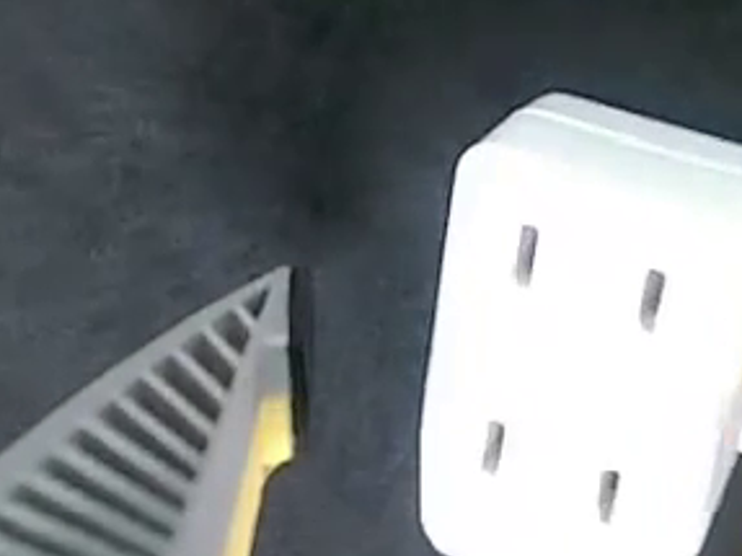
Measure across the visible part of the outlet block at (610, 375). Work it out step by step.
Physical size: about 3.0 cm
Edges: (432, 323), (740, 413)
Size in pixels = sqrt((740 - 432)^2 + (413 - 323)^2) = 321 px
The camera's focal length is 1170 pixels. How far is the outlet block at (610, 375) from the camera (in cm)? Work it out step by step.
Distance from the camera = focal length * physical size / size in pixels = 1170 * 3.0 / 321 = 10.9 cm
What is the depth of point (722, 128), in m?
0.12
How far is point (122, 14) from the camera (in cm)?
12.3
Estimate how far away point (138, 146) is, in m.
0.13
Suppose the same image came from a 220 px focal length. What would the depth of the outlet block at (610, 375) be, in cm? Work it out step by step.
Distance from the camera = focal length * physical size / size in pixels = 220 * 3.0 / 321 = 2.1 cm
